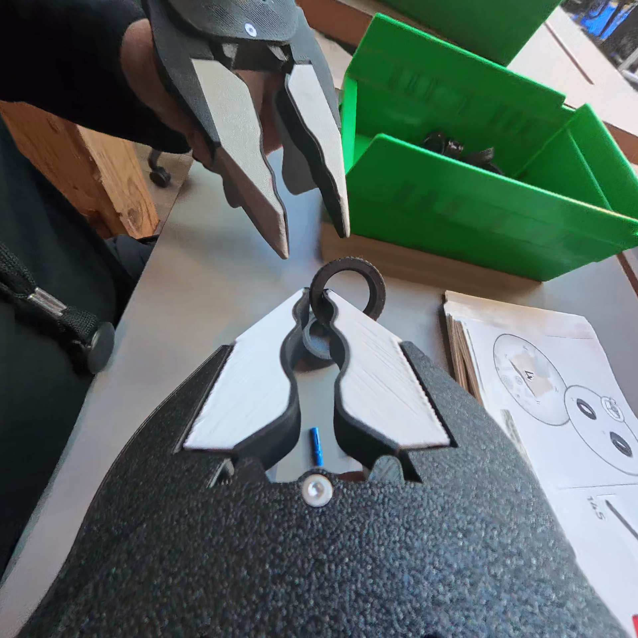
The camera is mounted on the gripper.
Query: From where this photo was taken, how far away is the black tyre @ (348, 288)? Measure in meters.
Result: 0.25 m.
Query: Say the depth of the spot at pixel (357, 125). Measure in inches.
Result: 14 in.
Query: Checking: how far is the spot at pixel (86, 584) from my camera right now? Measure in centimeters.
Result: 4 cm.
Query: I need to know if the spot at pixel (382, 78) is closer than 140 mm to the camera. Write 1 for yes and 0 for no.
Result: 0
